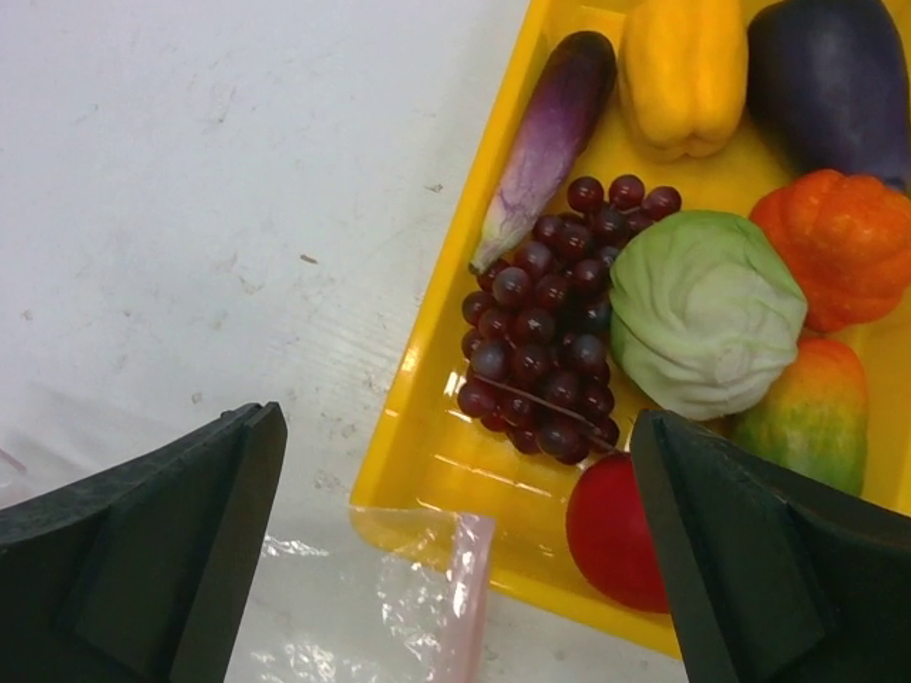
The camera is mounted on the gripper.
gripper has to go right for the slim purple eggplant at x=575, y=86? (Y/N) Y
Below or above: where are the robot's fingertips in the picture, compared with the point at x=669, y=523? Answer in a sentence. The robot's fingertips appear above the point at x=669, y=523 in the picture.
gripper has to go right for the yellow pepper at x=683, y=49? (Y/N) Y
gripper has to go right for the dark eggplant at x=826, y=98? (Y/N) Y
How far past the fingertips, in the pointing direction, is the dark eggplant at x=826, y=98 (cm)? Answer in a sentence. Along the tool axis, the dark eggplant at x=826, y=98 sits beyond the tool tip by 21.8 centimeters.
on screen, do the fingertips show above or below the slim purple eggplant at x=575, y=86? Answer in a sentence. The fingertips appear below the slim purple eggplant at x=575, y=86 in the 2D image.
